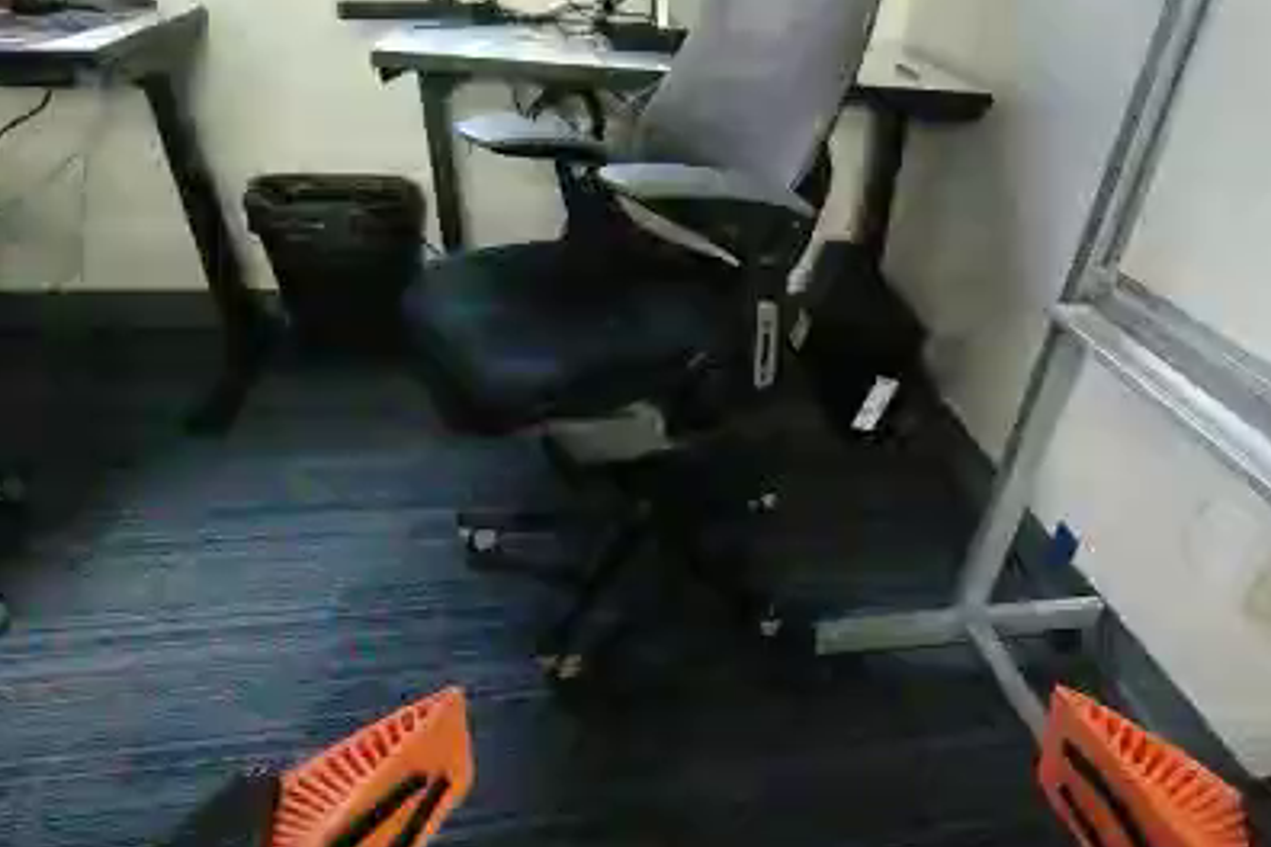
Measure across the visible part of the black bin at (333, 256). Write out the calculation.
Physical size ≈ 44.9 cm
Edges: (333, 174), (333, 354)
Apparent size = 354 − 174 = 180 px
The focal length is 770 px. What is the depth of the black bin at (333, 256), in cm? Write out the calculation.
Distance from the camera = focal length × physical size ÷ apparent size = 770 × 44.9 ÷ 180 = 192.1 cm
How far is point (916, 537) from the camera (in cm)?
167.6
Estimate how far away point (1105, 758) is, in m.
0.15
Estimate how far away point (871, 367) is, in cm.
202.2
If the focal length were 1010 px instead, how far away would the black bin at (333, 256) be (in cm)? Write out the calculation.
Distance from the camera = focal length × physical size ÷ apparent size = 1010 × 44.9 ÷ 180 = 251.9 cm
